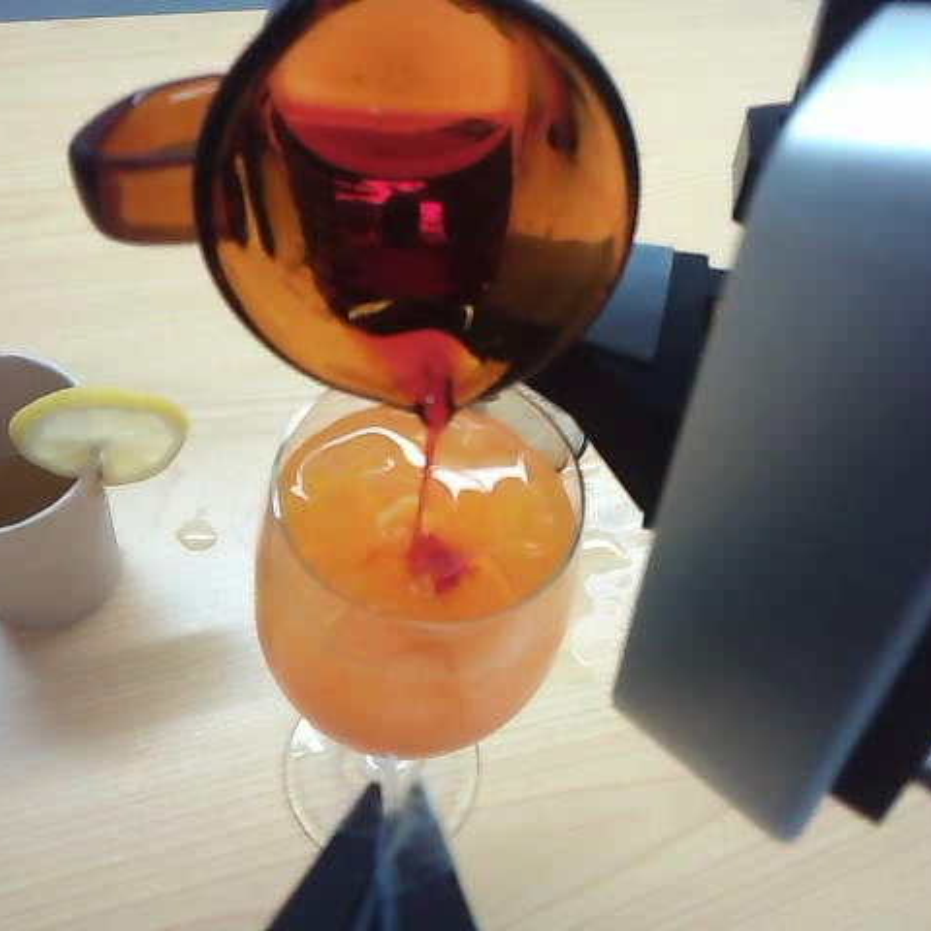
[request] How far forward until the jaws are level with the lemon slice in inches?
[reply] 7.6
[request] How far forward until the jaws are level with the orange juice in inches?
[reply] 3.4
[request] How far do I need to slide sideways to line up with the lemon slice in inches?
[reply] left: 4.5
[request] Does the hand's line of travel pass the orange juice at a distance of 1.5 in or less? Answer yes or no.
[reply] Yes
